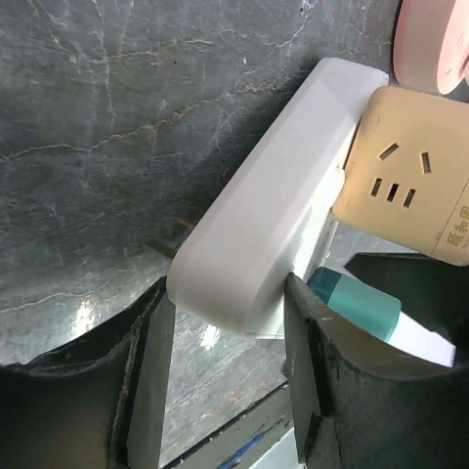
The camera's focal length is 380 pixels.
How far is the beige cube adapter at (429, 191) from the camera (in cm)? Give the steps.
Actual span: about 5.4 cm
Edges: (410, 248), (460, 104)
Span in the image = sqrt((460 - 410)^2 + (248 - 104)^2) = 152 px
Distance = focal length * actual span / span in the image = 380 * 5.4 / 152 = 13.5 cm
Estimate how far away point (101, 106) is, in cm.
10.9
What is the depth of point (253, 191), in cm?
13.3
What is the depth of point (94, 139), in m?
0.112
